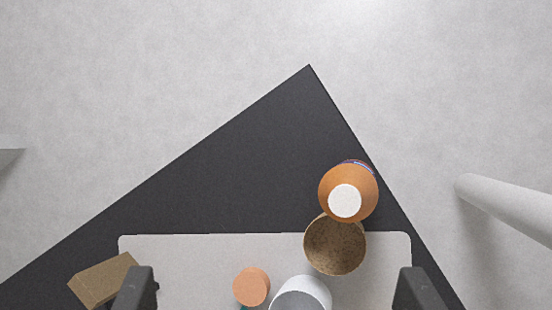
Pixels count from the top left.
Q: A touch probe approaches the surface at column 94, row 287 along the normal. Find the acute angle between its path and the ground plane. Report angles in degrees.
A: 0°
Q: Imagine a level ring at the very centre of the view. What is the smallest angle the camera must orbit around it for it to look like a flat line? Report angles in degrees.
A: 77°
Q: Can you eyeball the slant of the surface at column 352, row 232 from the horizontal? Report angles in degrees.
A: 0°
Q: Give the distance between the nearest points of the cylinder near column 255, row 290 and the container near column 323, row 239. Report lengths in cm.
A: 8.5 cm
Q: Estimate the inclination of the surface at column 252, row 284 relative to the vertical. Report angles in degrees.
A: 90°
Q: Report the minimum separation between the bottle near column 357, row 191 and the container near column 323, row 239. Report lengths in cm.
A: 0.7 cm
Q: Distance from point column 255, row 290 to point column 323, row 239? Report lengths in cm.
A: 12.6 cm
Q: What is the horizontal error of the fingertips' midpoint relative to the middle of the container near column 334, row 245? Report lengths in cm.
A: 7.7 cm
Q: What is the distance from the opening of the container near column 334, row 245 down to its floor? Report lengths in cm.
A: 5.4 cm
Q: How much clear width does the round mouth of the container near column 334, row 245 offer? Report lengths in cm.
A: 8.0 cm
